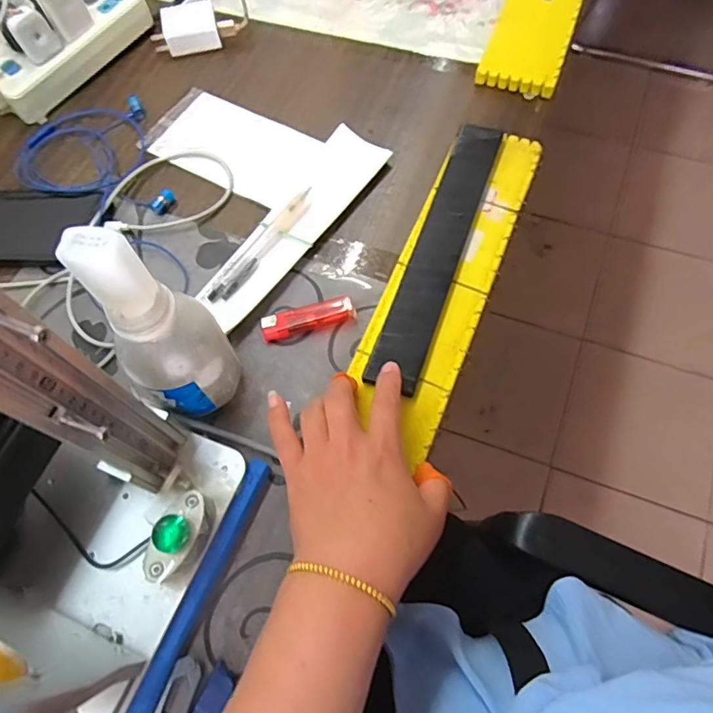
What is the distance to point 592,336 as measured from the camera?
3.697 ft

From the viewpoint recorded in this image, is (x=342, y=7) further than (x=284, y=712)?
Yes

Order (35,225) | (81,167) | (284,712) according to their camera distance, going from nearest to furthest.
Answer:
1. (284,712)
2. (81,167)
3. (35,225)

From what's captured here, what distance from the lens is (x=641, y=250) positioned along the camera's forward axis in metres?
1.207

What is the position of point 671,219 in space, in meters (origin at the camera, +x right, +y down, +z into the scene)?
(0.775, -0.336, 1.280)

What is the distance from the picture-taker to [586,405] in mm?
1068

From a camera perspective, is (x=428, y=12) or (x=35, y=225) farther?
(x=35, y=225)

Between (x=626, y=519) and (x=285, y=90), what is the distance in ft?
3.089

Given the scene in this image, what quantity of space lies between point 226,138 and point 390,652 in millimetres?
494

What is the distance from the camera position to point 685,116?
55.45 inches

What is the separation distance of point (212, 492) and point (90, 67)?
499 millimetres

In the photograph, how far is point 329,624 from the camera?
248 millimetres

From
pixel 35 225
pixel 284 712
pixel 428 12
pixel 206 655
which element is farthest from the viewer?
pixel 35 225

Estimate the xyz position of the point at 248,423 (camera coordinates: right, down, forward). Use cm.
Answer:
(-8.3, 5.2, 40.2)

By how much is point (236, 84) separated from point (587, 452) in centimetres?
89.7

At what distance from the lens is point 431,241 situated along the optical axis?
44.6 centimetres

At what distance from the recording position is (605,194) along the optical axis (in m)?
1.315

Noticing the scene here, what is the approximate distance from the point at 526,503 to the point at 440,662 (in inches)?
28.95

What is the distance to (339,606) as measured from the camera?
253 millimetres

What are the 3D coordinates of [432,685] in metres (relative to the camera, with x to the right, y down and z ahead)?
(0.049, 0.212, 0.324)

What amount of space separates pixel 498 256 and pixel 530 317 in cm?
73.6

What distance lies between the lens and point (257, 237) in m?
0.478
